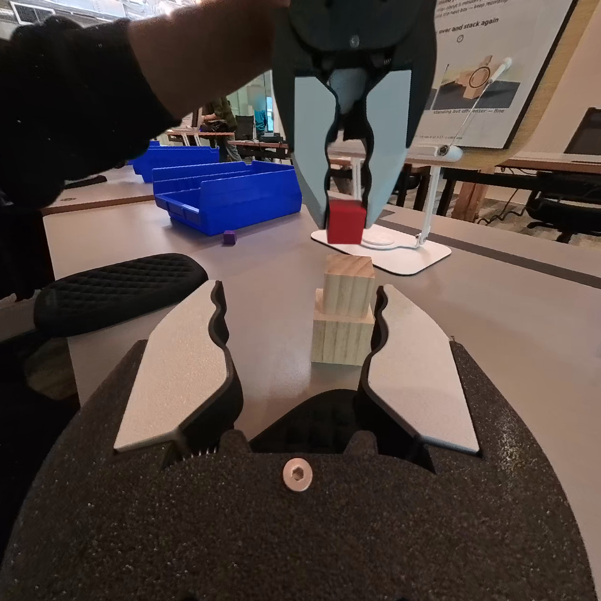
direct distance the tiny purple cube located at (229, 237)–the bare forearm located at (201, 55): 27.7 centimeters
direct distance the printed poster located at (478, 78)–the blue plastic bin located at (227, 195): 39.7 centimeters
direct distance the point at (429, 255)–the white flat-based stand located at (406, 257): 4.1 centimeters
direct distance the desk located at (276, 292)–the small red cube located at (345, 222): 17.8 centimeters
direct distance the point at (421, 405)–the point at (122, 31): 31.0 centimeters
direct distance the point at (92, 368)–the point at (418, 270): 41.7 centimeters
